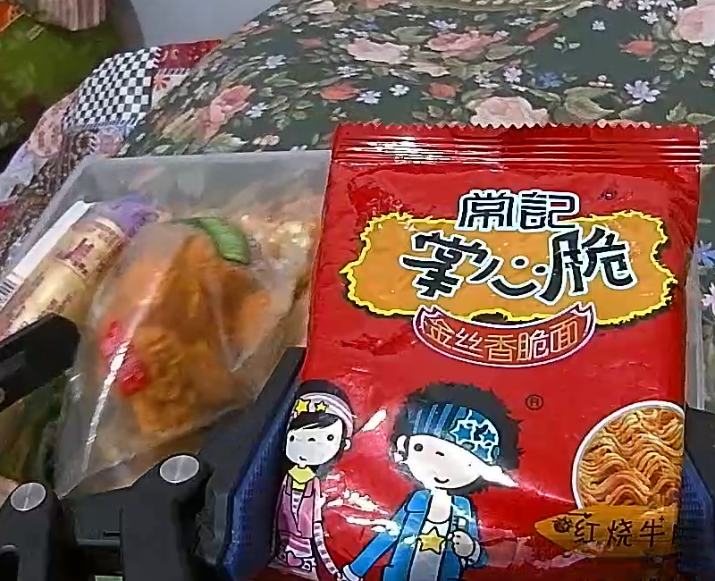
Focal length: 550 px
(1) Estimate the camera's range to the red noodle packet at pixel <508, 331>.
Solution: ~8.9 cm.
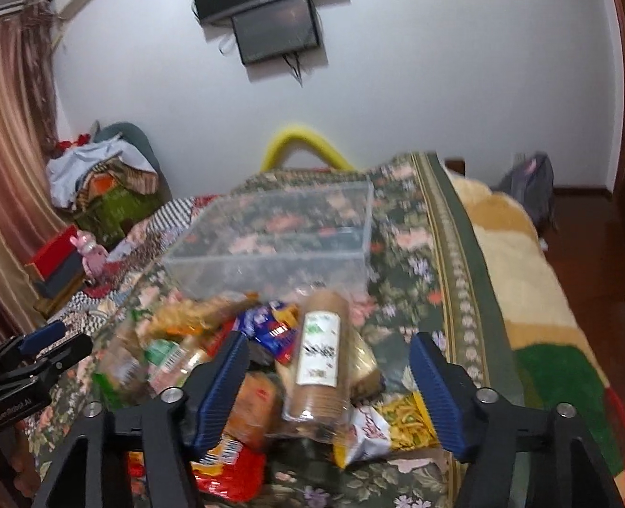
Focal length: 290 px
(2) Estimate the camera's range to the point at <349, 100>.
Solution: ~131.4 cm.
